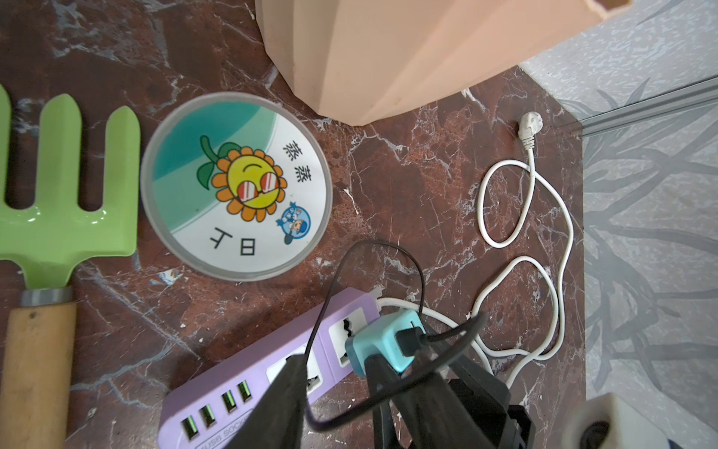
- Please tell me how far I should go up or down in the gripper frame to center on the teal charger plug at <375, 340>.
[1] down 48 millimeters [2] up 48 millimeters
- 1
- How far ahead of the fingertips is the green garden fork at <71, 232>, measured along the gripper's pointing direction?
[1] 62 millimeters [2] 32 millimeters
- 1
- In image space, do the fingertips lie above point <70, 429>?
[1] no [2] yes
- 2
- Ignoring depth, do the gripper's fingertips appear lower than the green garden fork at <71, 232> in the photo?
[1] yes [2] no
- 1
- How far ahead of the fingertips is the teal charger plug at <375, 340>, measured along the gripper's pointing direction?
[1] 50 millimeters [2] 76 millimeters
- 1
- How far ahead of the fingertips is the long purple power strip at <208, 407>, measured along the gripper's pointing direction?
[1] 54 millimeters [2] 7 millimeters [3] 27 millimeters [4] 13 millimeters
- 3
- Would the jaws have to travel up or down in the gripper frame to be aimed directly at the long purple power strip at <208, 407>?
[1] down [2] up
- 1
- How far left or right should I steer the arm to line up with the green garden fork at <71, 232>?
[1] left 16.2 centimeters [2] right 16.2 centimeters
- 1
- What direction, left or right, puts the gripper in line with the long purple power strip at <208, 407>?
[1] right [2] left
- 2
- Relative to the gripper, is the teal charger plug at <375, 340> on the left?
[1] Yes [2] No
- 2
